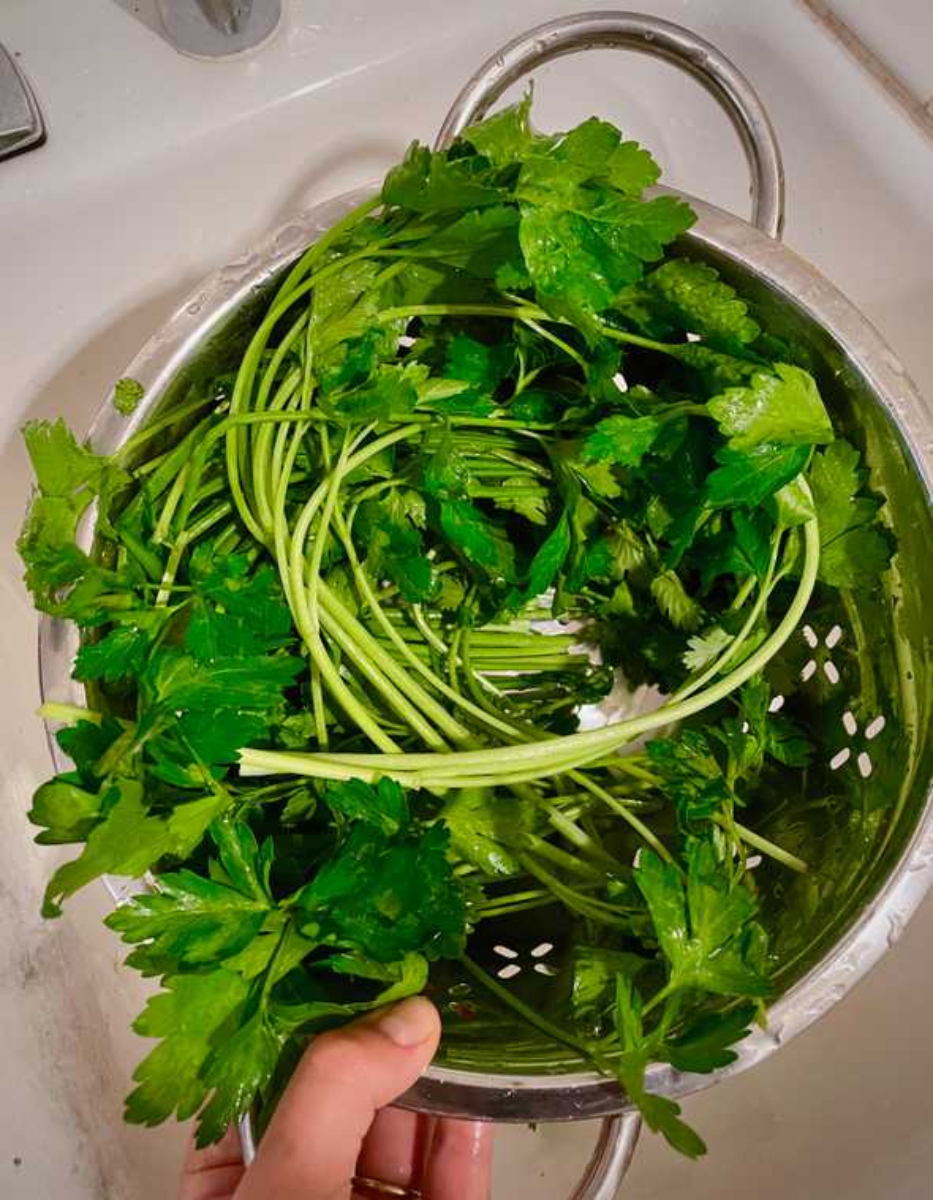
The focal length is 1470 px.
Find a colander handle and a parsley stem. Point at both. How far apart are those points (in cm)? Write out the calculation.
Colander handle: at (657, 48), depth ≈ 43.8 cm
Parsley stem: at (524, 1007), depth ≈ 40.0 cm
Offset across the image ≈ 27.8 cm
Depth offset = 43.8 - 40.0 = 3.8 cm
Straight-line distance = √(offset across the image² + depth offset²) = √(27.8² + 3.8²) = 28.1 cm
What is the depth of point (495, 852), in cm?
41.2
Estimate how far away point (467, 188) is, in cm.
36.5
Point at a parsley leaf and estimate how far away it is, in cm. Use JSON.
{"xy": [702, 924], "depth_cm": 38.3}
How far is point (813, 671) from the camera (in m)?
0.476
